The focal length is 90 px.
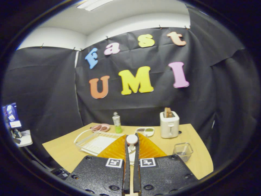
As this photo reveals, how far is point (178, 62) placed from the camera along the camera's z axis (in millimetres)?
784

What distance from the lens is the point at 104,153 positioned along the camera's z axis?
0.077m

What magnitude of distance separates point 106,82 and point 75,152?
917 mm

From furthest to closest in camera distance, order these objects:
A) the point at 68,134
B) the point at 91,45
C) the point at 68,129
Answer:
the point at 91,45, the point at 68,129, the point at 68,134

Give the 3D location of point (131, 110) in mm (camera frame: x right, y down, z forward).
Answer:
(10, 159, 957)

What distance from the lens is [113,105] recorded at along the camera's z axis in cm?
101.7

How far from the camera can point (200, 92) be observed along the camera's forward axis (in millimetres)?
715

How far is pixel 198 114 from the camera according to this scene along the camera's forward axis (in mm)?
728

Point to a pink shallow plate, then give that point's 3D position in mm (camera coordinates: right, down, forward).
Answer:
[100,127], at (-319, 354, 838)

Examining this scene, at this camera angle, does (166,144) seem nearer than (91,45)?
Yes

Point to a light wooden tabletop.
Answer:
[65,152]

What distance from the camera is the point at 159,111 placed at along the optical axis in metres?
0.869

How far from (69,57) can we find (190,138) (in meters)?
1.884

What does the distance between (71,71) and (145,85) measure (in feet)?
3.806

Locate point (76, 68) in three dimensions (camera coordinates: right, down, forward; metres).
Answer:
(-0.906, -0.561, 1.187)

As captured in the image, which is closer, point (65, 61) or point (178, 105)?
point (178, 105)

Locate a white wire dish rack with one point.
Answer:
(93, 143)

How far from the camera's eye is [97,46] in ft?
3.568

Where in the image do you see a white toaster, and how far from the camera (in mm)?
[169, 124], 507 mm

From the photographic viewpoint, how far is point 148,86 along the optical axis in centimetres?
90.3

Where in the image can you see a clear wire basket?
(182, 151)

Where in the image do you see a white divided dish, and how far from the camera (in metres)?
[145,131], 0.686 metres

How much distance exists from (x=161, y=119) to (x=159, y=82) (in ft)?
1.567
